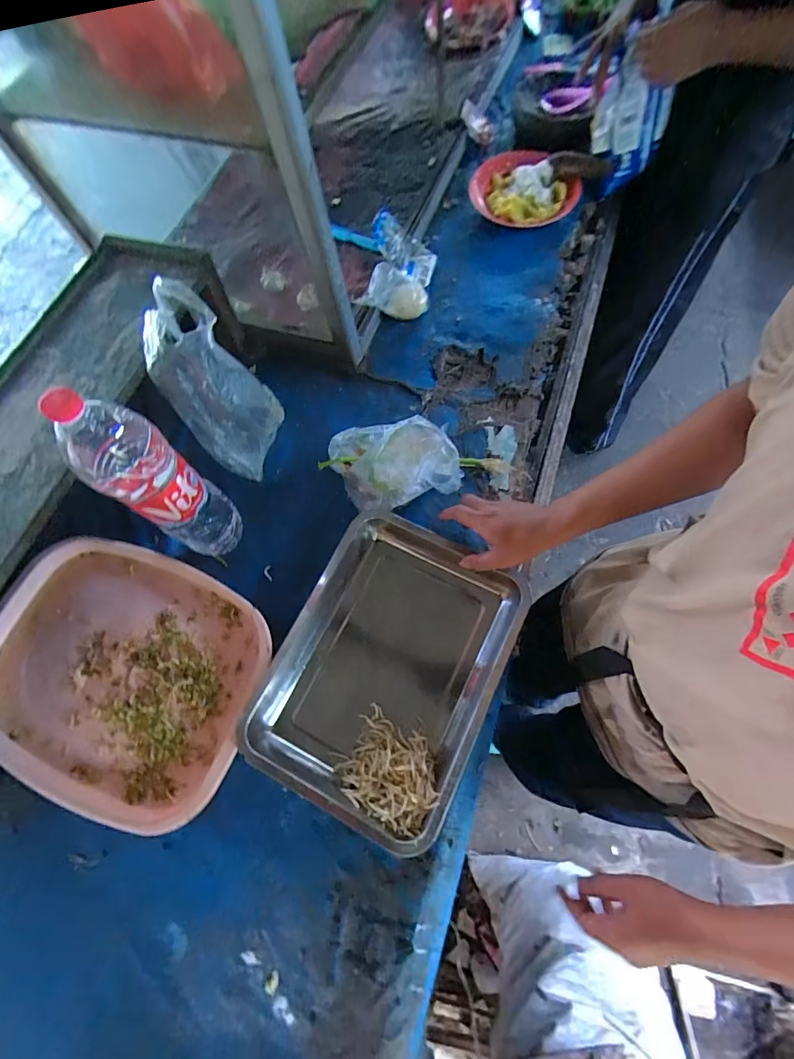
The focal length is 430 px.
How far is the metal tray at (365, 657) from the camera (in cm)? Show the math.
Endpoints: (453, 542), (320, 808)
Actual size: about 37.9 cm
Size in pixels = sqrt((453 - 320)^2 + (808 - 542)^2) = 297 px
Depth = focal length * actual size / size in pixels = 430 * 37.9 / 297 = 54.9 cm
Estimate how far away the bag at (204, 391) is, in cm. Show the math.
Endpoints: (152, 282), (273, 444)
Actual size: about 28.0 cm
Size in pixels = sqrt((273 - 152)^2 + (444 - 282)^2) = 202 px
Depth = focal length * actual size / size in pixels = 430 * 28.0 / 202 = 59.6 cm
